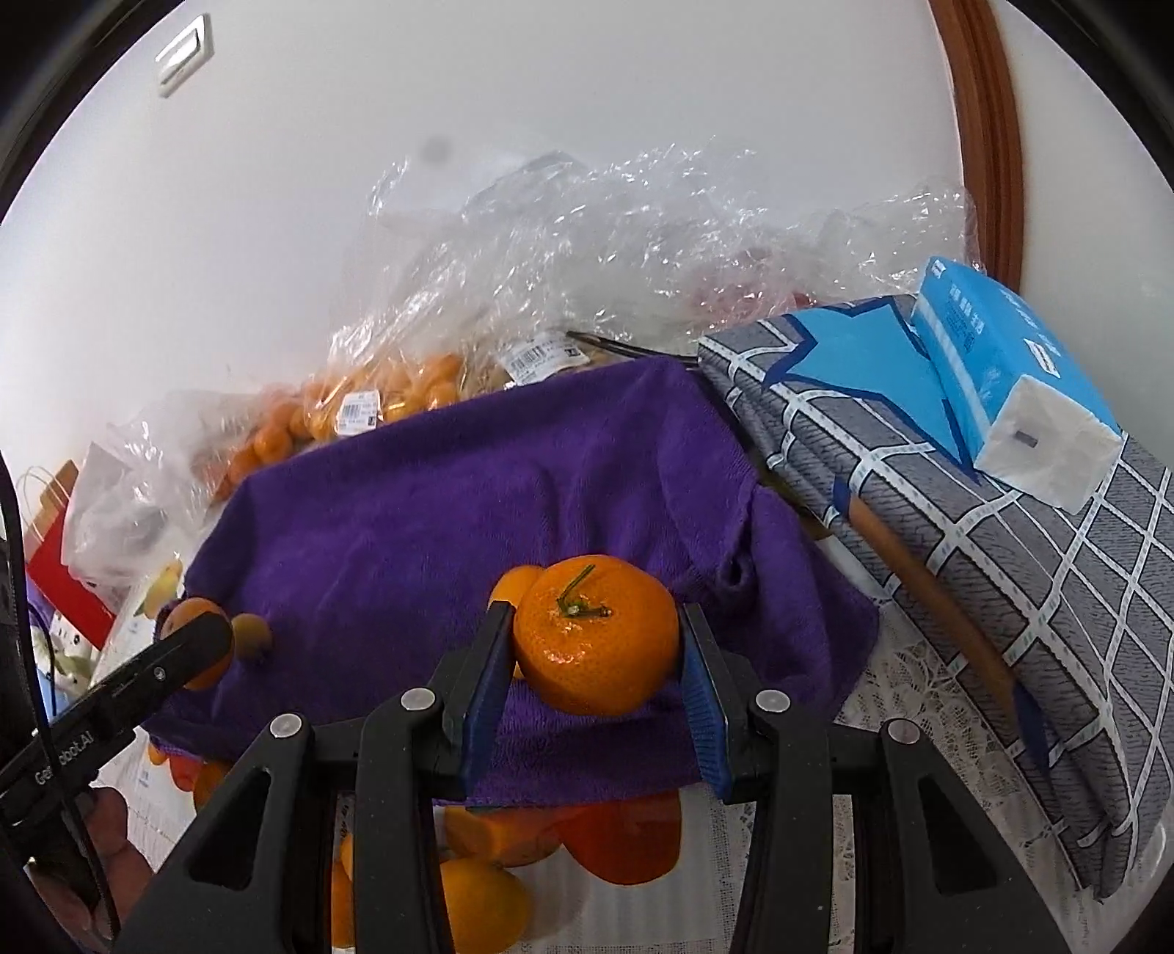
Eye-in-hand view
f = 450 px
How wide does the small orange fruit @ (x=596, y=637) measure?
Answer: 3.8 centimetres.
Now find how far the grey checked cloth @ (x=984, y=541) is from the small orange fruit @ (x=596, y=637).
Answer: 12.8 centimetres.
